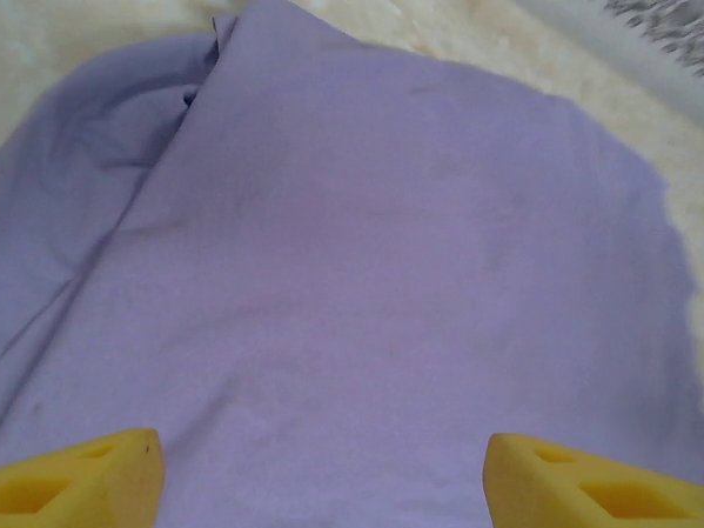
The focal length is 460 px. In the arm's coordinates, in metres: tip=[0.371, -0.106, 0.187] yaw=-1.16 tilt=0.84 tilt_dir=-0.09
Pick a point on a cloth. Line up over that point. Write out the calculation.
Cloth: at (342, 269)
Where the gripper would land: (169, 424)
Offset right in the picture ≈ 0.100 m
Offset up in the picture ≈ 0.097 m
Picture right, in the arm's axes = (cos(yaw), sin(yaw)) = (cos(-1.16), sin(-1.16)) = (0.399, -0.917)
Picture up, in the arm's axes = (-sin(yaw), cos(yaw)) = (0.917, 0.399)
Move = offset right × picture right + offset up × picture up = 0.100 × (0.399, -0.917) + 0.097 × (0.917, 0.399) = (0.129, -0.053) m
Target = tip + move = (0.371, -0.106) + (0.129, -0.053) = (0.500, -0.159) m
Distance to move = √(0.129² + (-0.053)²) = 0.139 m
Lined up before moving (within 0.02 m)? 0.139 ≥ 0.02, so no
